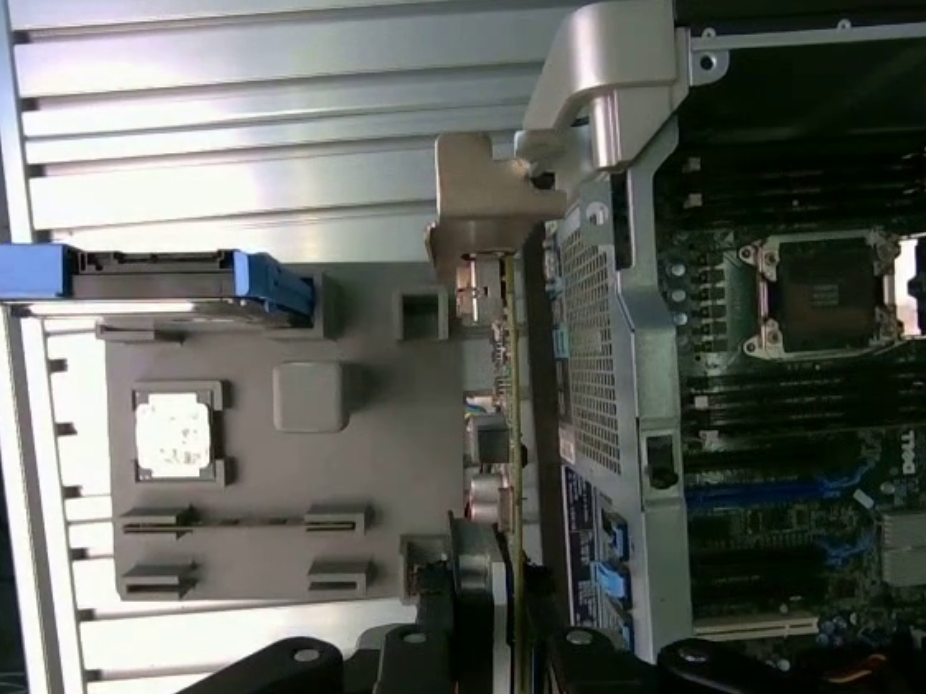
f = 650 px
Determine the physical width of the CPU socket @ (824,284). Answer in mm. 81 mm
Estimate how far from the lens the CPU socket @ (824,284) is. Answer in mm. 384 mm
